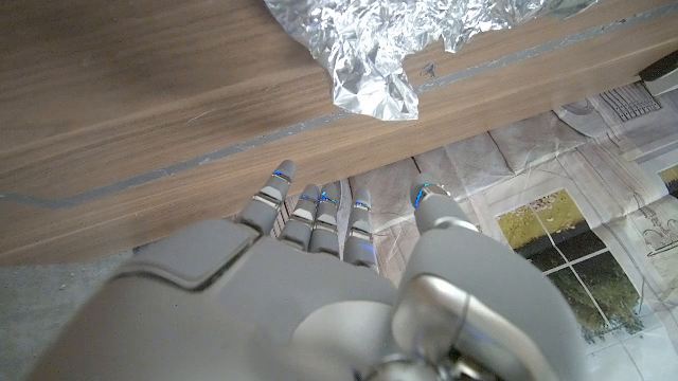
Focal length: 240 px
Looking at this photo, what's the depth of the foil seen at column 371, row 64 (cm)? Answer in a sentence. The foil seen at column 371, row 64 is at a depth of 15.3 cm.
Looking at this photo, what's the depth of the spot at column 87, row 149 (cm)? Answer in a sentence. The spot at column 87, row 149 is at a depth of 18.7 cm.
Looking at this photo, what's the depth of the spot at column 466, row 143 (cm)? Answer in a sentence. The spot at column 466, row 143 is at a depth of 53.7 cm.
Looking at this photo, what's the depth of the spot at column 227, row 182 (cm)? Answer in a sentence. The spot at column 227, row 182 is at a depth of 33.2 cm.
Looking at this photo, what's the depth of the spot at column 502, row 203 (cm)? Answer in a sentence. The spot at column 502, row 203 is at a depth of 50.3 cm.
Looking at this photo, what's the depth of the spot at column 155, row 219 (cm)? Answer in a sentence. The spot at column 155, row 219 is at a depth of 37.3 cm.
